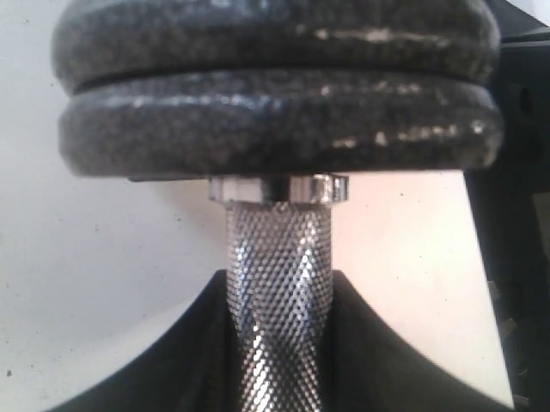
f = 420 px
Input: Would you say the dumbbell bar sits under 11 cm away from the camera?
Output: yes
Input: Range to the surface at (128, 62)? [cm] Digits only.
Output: 6
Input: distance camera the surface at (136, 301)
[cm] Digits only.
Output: 14
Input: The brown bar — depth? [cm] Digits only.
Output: can't see any brown bar
